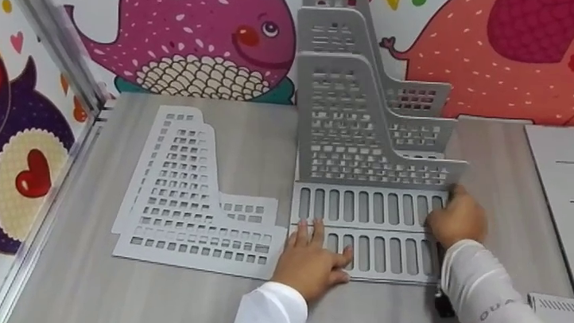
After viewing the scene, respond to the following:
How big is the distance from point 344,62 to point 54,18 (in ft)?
1.692

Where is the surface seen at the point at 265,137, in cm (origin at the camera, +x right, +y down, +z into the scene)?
(-3.8, -4.2, 76.0)

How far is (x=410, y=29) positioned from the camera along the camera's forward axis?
0.645 metres

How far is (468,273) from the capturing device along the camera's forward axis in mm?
480

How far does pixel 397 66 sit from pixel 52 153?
0.632m

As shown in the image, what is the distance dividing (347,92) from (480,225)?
10.91 inches

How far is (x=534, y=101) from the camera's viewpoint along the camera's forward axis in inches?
28.28

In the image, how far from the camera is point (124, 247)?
0.635 meters

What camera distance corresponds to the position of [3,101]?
0.646 m

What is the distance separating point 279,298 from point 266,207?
22.4cm

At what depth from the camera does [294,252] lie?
55.1cm

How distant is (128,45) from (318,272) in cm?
51.9

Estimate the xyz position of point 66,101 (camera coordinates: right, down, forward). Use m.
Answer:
(-0.413, -0.112, 0.801)

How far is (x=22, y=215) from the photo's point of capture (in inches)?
27.70

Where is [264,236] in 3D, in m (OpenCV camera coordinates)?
(-0.034, 0.116, 0.634)

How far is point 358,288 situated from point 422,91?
36.3 cm

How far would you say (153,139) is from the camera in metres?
0.760

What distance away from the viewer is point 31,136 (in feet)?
2.331
